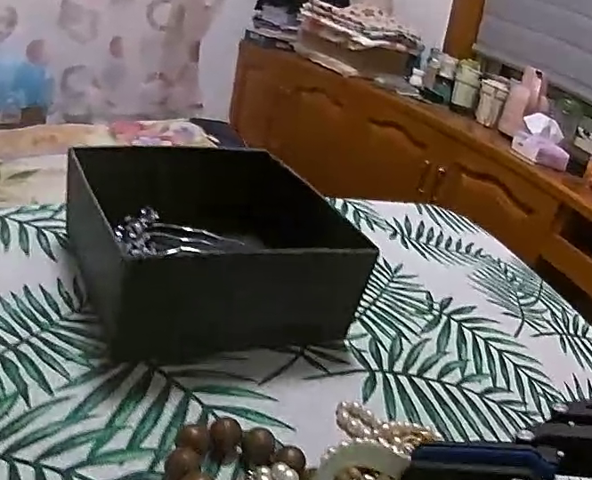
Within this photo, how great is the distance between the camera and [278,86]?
2.14 meters

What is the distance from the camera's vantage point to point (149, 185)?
0.32 m

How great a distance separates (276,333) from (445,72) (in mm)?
1850

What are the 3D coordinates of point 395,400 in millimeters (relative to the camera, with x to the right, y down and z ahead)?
(51, 76, 263)

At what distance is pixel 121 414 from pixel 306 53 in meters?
1.98

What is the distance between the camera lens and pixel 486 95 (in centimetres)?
170.9

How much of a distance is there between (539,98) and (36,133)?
4.588 feet

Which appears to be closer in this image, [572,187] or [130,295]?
[130,295]

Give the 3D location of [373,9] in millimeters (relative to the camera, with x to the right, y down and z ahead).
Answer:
(343, -903, 1995)

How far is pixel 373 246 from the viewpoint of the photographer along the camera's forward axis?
0.27 m

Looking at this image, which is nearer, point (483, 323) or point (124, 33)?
point (483, 323)

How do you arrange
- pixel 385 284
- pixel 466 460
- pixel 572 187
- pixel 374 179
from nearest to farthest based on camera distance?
1. pixel 466 460
2. pixel 385 284
3. pixel 572 187
4. pixel 374 179

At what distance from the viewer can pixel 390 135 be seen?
169.3cm

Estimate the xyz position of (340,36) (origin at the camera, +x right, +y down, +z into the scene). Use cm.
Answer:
(18.6, -70.7, 180.6)

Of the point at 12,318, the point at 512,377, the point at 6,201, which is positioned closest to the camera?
the point at 12,318

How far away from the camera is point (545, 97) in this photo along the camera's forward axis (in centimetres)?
152.6

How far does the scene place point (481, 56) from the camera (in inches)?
76.62

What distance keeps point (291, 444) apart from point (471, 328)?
18.5 centimetres

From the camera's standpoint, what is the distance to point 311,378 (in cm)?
25.8

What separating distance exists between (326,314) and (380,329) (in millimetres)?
57

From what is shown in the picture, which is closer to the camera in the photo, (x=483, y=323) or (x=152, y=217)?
(x=152, y=217)

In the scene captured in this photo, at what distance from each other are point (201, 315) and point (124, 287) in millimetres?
40

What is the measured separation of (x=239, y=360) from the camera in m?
0.25
